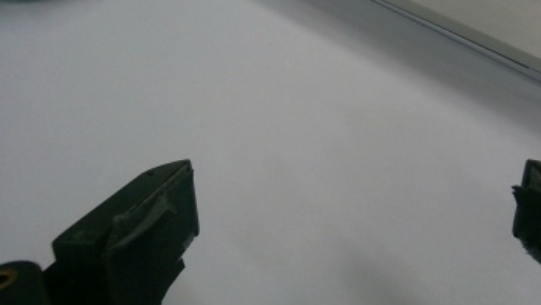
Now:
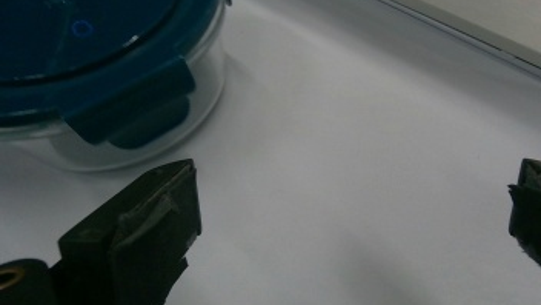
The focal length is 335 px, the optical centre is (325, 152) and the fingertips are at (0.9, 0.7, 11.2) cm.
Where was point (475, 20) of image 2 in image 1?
[500, 37]
